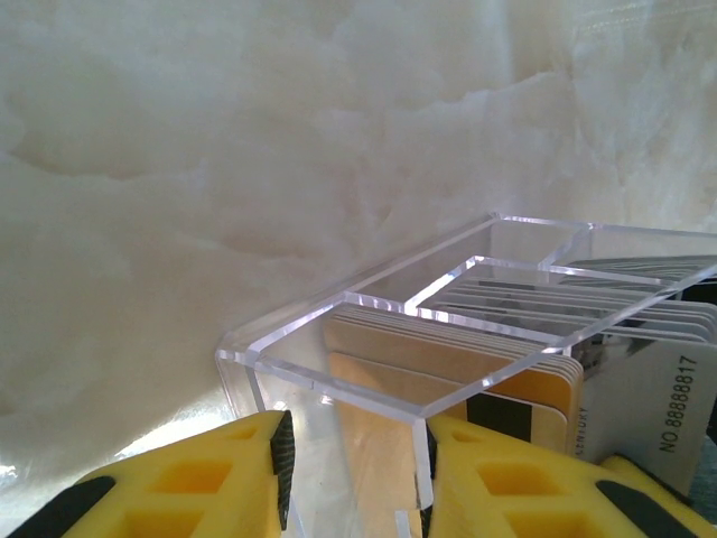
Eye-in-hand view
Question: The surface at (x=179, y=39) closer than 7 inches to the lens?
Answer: yes

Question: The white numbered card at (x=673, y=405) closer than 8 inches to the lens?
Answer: yes

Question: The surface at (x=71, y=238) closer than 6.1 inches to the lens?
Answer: yes

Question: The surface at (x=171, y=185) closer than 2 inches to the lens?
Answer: no

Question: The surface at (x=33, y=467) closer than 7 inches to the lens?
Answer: yes

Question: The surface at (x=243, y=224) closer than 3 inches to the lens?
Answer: no

